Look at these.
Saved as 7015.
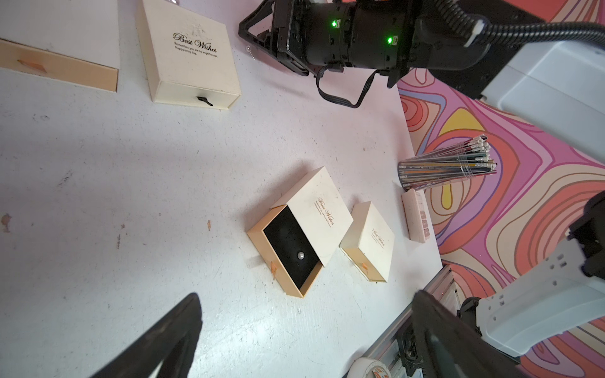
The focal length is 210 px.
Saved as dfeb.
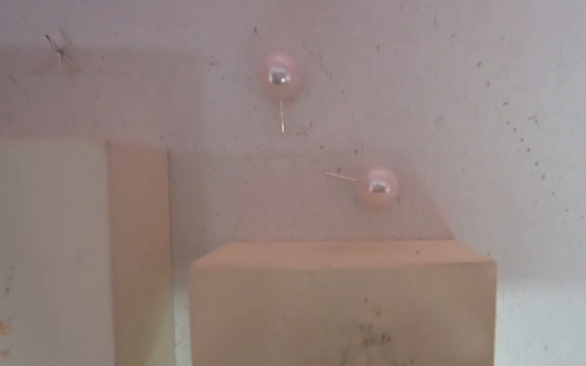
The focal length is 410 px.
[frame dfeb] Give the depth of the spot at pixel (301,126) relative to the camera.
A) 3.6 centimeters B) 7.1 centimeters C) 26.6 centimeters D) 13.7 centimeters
D

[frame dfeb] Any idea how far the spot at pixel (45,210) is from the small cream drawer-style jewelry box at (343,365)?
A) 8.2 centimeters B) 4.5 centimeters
A

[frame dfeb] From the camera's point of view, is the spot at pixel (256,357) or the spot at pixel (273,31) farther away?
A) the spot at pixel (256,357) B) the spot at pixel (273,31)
B

